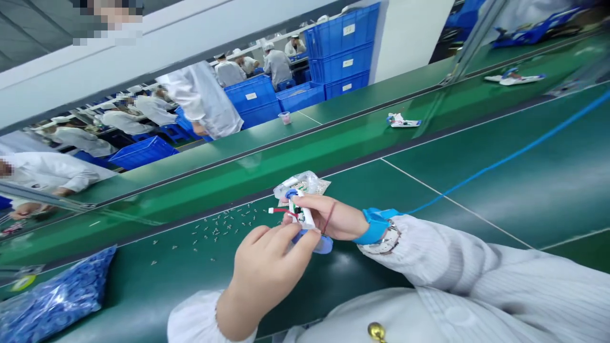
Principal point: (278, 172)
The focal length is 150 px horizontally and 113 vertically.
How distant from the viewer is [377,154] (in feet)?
1.721

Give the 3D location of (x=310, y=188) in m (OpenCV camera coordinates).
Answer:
(0.088, 0.058, 0.410)

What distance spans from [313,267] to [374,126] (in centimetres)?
75.6

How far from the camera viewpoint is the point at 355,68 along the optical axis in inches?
64.13

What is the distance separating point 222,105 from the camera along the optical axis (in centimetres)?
110.0

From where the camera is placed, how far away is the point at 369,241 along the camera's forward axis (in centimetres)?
18.9

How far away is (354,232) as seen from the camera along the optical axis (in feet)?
0.608

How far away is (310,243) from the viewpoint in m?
0.160

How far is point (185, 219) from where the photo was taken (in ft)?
1.920

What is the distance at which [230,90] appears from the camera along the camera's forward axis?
1524 millimetres

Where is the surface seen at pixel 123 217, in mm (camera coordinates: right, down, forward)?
(-776, 301, 751)

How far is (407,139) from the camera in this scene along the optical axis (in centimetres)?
54.5

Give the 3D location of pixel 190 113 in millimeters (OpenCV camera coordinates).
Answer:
(-583, -512, 993)
